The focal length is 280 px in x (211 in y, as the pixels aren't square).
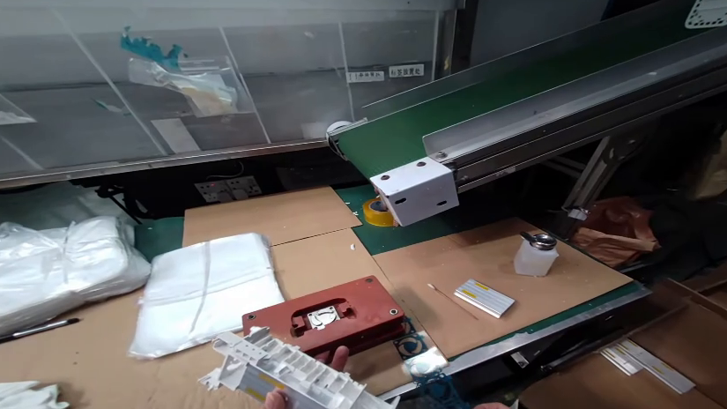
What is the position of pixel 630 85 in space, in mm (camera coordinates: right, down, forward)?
(407, -238, 439)

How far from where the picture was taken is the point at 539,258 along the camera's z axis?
44.8 centimetres

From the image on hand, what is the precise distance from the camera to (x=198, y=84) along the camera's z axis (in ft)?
2.093

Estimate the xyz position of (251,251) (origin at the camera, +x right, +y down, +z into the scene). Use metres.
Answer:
(-0.232, 0.134, 0.613)

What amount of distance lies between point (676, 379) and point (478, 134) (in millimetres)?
922

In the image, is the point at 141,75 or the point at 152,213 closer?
the point at 141,75

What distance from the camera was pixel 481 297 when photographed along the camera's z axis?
0.428 metres

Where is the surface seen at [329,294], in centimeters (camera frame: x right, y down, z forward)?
(-5.2, 18.2, 41.8)

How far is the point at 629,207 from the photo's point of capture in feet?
2.849

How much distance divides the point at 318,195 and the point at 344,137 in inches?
9.56

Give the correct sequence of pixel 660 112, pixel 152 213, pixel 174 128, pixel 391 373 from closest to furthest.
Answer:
pixel 391 373 < pixel 660 112 < pixel 174 128 < pixel 152 213

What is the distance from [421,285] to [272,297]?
0.881ft

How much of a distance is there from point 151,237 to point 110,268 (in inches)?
8.60

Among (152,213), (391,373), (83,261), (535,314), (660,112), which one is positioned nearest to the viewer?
(391,373)

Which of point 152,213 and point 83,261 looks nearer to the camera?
point 83,261

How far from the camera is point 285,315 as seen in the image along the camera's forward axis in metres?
0.388

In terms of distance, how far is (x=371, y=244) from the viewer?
62.9 cm

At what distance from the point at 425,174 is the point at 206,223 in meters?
0.607

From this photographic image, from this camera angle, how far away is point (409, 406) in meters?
0.335

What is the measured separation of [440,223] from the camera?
67.3 cm

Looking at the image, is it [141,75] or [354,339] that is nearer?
[354,339]

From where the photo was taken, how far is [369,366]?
1.160ft

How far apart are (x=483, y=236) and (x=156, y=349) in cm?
64.1
